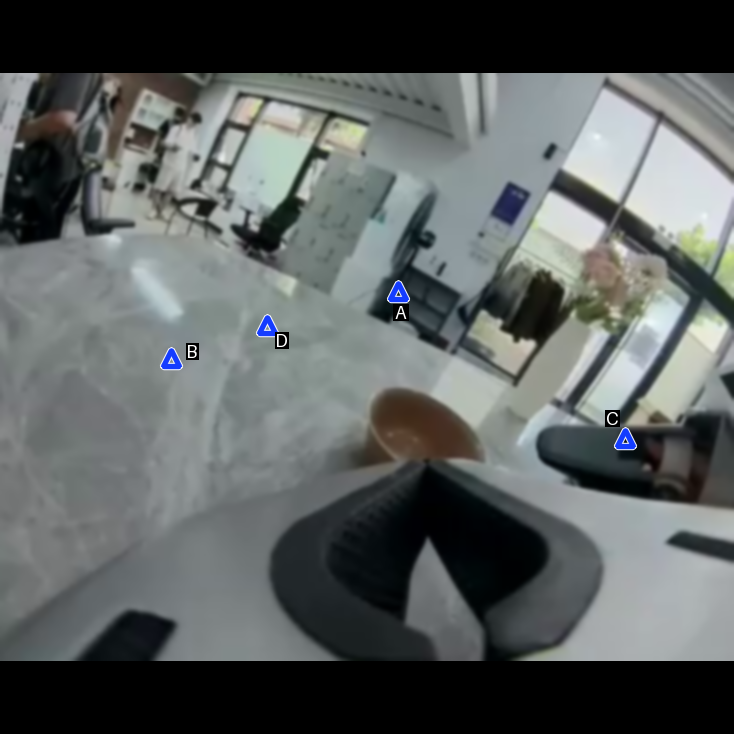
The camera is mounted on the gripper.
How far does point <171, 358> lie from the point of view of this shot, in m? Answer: 0.25 m
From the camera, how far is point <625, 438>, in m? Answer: 0.13 m
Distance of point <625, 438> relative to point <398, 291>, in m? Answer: 3.27 m
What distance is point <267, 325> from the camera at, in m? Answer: 0.38 m
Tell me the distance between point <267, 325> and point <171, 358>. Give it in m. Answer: 0.15 m
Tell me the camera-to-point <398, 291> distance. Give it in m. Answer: 3.24 m
